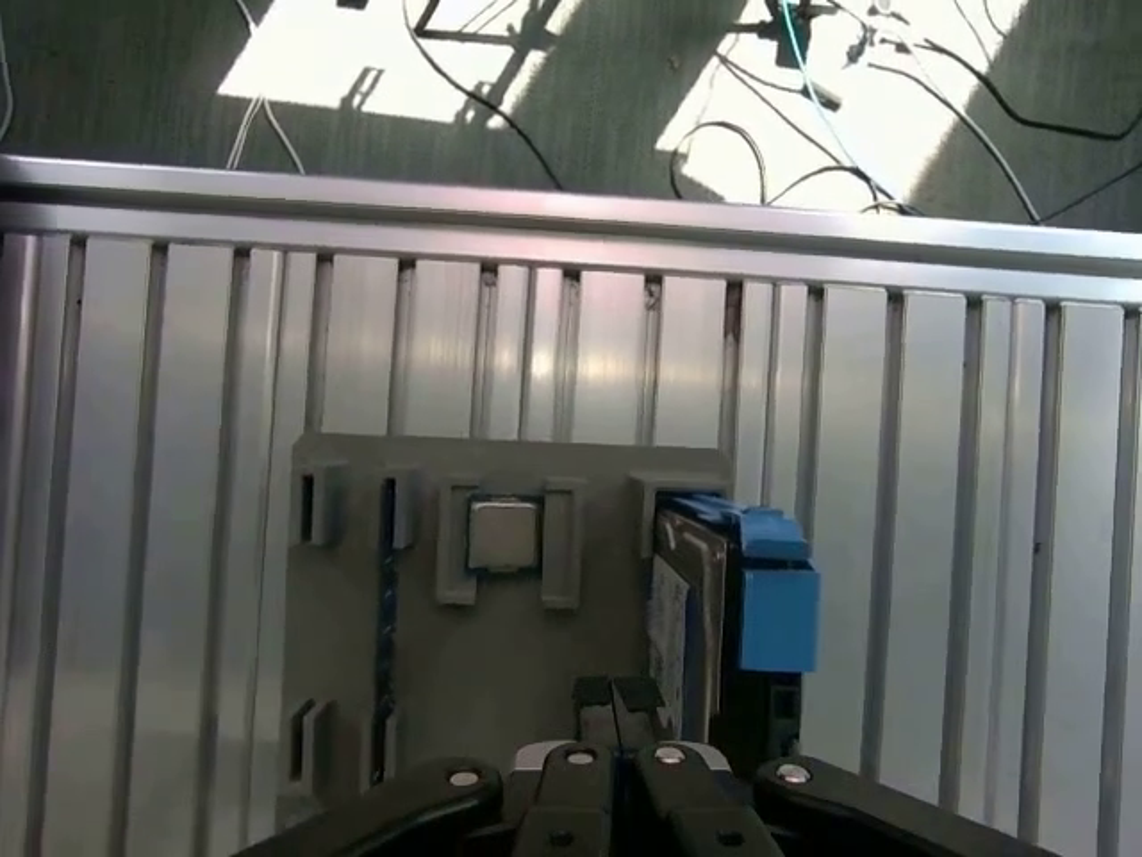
(1) If x-coordinates increased from the right edge toward the left edge, would the small square silver chip at pixel (504, 531) have a lower x-coordinate than the disk? Return JSON.
Solution: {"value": "no"}
(2) For a vector drawn from the disk to the small square silver chip at pixel (504, 531) in image coordinates, does its horizontal component point left or right? Return JSON.
Solution: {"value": "left"}
(3) Pulling the holder at pixel (357, 688) to centre it in the picture: is the leading edge its right or left side? Return JSON.
Solution: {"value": "right"}
(4) If both were identical tools, which would look smaller to this wrist camera, the disk or the small square silver chip at pixel (504, 531)? Return JSON.
Solution: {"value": "the small square silver chip"}
